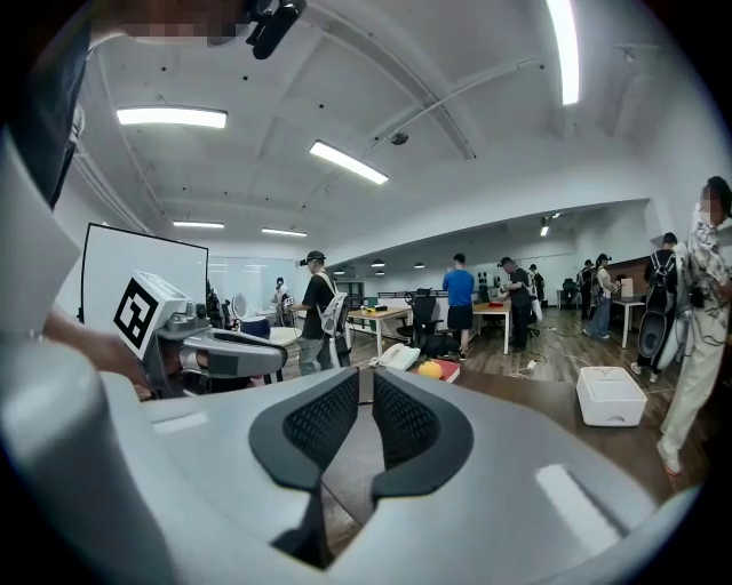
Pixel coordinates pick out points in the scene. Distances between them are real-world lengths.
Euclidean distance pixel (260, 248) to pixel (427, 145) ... 516 centimeters
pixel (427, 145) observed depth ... 248 centimeters
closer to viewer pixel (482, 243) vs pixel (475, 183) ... pixel (475, 183)
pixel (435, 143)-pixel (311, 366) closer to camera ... pixel (311, 366)
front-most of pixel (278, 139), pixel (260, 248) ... pixel (278, 139)
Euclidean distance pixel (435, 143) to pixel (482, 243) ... 375 centimeters
